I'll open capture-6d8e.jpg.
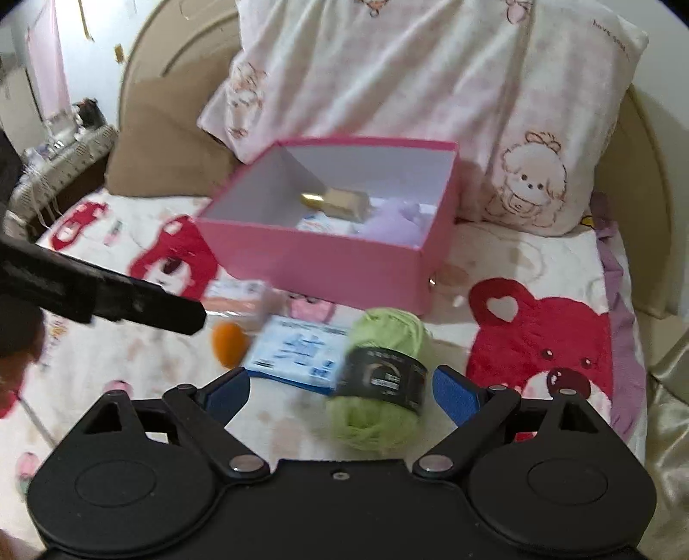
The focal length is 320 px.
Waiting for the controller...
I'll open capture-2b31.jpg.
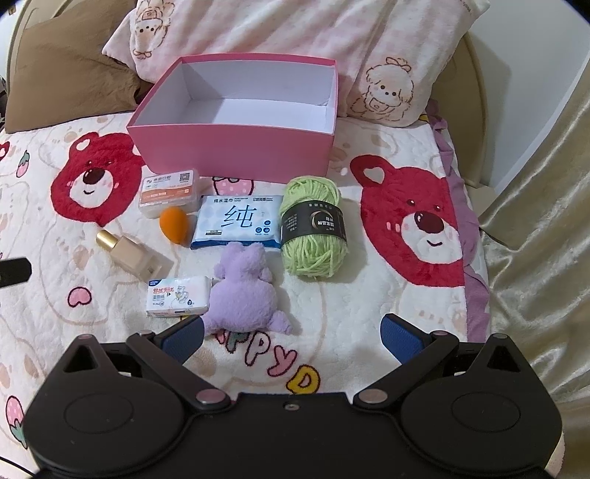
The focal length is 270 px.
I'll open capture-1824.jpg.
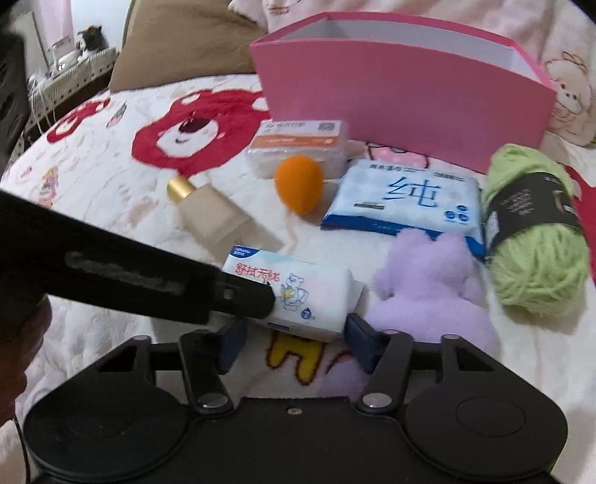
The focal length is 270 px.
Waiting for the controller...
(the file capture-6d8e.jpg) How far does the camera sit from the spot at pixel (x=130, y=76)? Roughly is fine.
Around 61 centimeters
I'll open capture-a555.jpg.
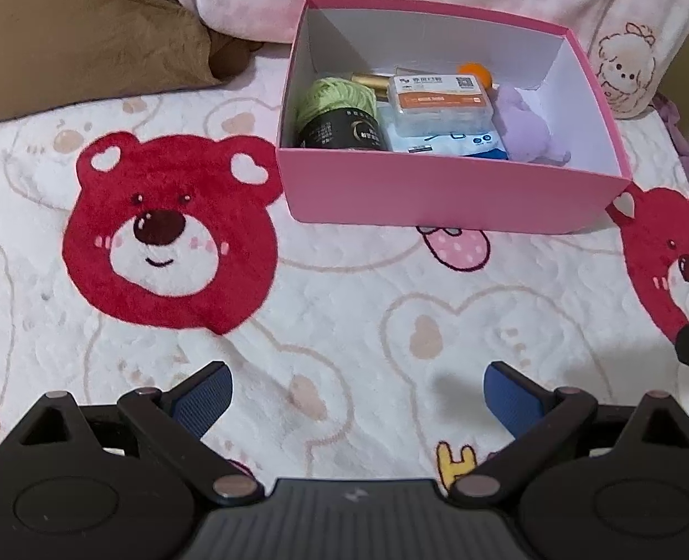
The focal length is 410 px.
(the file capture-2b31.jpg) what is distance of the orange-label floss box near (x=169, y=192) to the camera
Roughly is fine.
Around 34 centimeters
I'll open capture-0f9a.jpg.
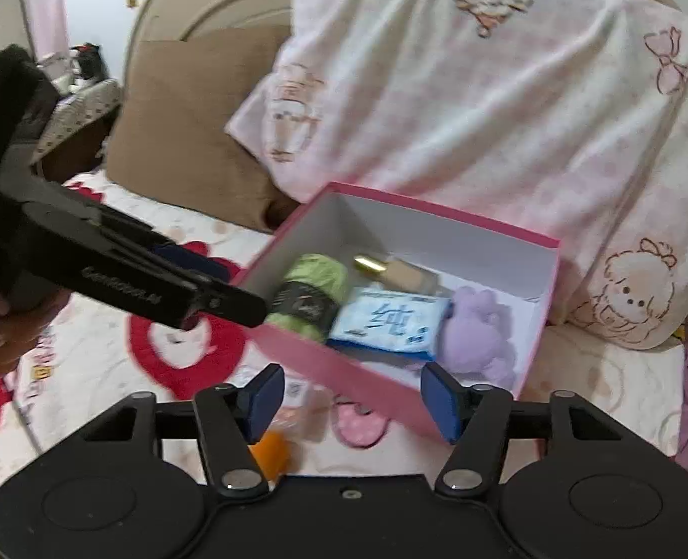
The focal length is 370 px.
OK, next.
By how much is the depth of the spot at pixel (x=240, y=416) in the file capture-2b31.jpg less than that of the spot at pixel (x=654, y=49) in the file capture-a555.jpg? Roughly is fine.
28 centimeters
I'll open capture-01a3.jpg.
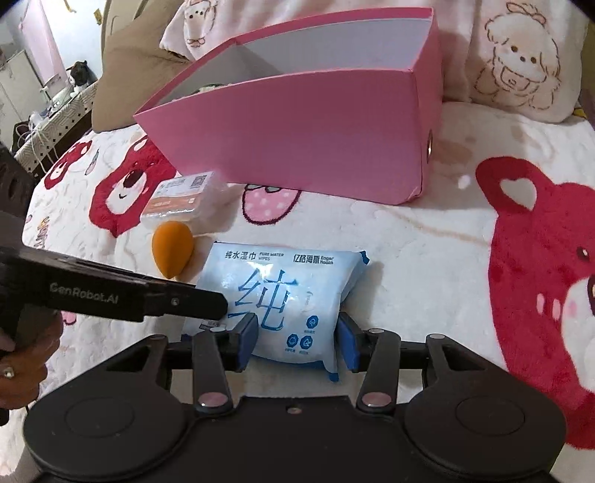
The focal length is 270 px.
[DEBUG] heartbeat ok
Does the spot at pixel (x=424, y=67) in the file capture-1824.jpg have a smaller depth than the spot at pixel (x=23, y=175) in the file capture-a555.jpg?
Yes
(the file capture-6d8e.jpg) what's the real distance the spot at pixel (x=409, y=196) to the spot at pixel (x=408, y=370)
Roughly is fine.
Around 28 centimeters
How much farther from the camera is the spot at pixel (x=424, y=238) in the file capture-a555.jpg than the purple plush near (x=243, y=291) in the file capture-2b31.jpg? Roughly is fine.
7 centimeters
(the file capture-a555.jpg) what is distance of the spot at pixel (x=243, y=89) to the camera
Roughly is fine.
Around 41 centimeters
